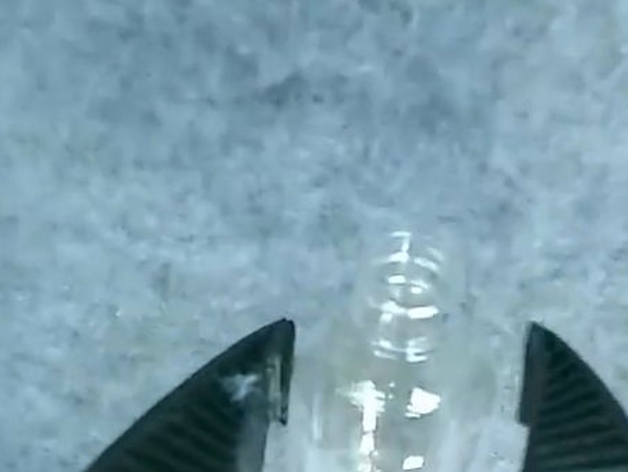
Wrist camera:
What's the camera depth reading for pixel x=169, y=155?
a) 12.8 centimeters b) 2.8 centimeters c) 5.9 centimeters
a
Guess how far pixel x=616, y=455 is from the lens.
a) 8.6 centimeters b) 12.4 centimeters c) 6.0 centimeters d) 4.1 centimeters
a
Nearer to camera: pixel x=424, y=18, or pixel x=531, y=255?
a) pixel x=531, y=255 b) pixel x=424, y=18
b
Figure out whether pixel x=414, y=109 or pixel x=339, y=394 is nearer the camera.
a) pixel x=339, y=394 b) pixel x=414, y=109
b
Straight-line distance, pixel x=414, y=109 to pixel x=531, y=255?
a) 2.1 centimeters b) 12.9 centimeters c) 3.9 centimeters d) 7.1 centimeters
c
